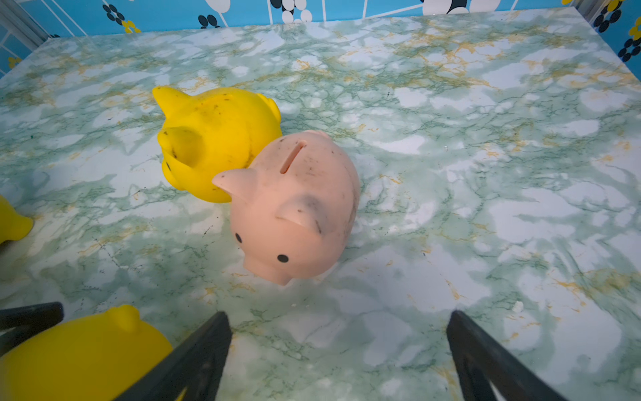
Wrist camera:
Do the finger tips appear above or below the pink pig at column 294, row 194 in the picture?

below

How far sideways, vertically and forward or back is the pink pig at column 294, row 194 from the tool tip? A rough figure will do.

26 millimeters left / 24 millimeters up / 68 millimeters forward

